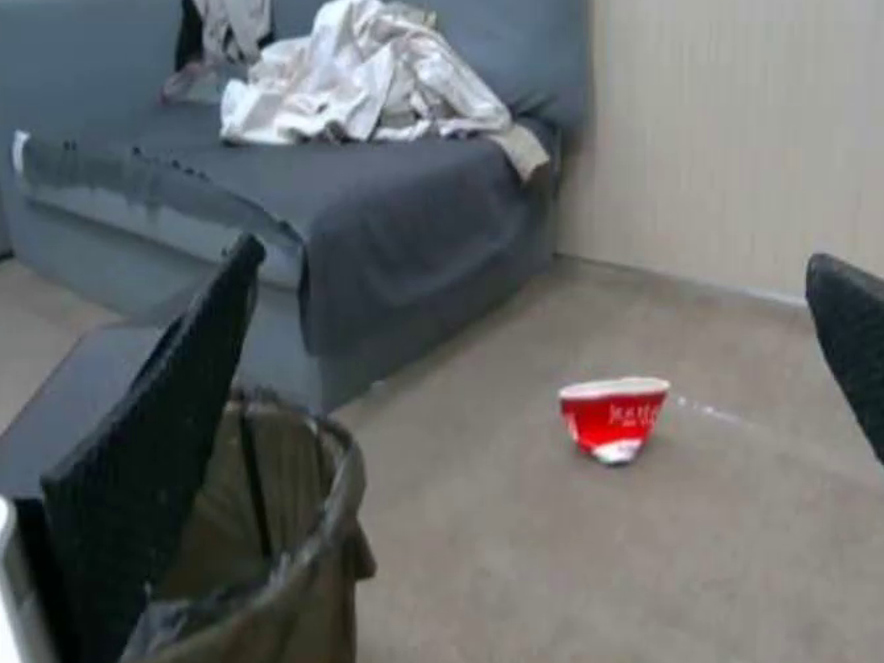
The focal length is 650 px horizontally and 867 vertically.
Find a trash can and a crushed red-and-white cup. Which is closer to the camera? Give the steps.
Trash can: pixel (246, 620), depth ≈ 36.0 cm
Crushed red-and-white cup: pixel (611, 415), depth ≈ 89.9 cm
Compare the depths: 36.0 < 89.9
Answer: trash can
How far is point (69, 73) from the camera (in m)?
1.708
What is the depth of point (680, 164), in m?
1.366
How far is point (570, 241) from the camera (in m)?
1.560
